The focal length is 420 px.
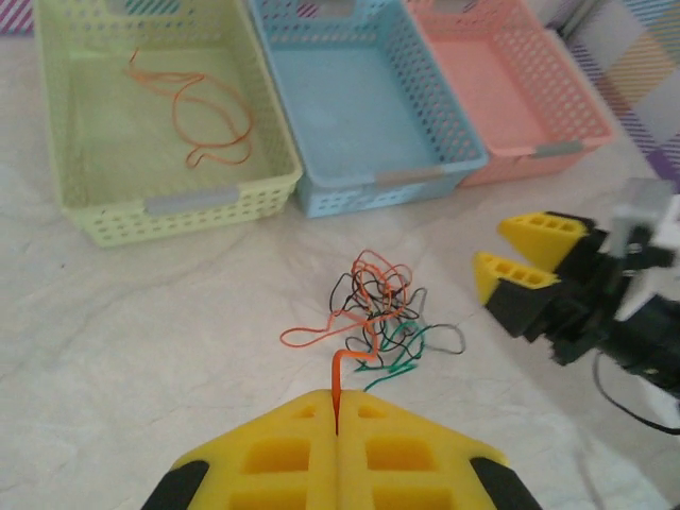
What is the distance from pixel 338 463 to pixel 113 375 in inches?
14.25

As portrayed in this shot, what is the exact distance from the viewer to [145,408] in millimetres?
355

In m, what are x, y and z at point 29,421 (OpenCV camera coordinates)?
(-0.246, 0.133, 0.333)

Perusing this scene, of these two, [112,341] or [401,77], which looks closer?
[112,341]

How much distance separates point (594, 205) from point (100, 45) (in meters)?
0.68

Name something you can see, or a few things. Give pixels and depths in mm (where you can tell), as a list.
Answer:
- orange cable (337, 372)
- green basket (64, 171): 356 mm

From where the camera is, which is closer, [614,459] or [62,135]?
[62,135]

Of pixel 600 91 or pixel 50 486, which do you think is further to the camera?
pixel 600 91

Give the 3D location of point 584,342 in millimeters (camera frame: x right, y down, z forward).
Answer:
(164, 56, 271)

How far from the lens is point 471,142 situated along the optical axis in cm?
47.5

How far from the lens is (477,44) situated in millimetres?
684

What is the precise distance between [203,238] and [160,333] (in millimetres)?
105

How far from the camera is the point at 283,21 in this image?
0.54 meters

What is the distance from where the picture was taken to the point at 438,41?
658 millimetres

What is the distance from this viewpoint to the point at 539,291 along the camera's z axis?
282 mm

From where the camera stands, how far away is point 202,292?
410 millimetres

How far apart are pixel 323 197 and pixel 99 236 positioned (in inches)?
8.45

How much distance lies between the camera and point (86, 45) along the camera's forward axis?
1.601ft
